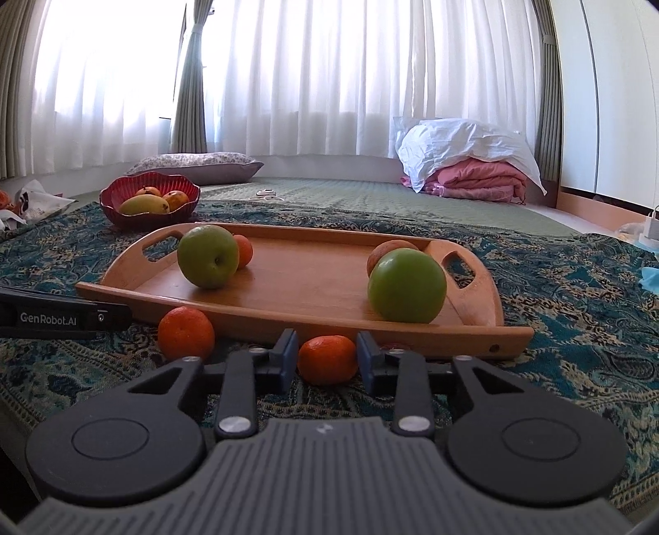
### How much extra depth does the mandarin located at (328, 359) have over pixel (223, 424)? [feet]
0.3

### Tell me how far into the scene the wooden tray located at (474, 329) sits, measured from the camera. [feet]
0.6

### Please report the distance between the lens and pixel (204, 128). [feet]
5.4

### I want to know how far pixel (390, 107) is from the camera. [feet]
5.1

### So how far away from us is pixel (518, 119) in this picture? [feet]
4.7

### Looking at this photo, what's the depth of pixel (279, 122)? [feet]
5.5

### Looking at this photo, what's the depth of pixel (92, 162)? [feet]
3.5

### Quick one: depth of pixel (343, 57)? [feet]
4.9

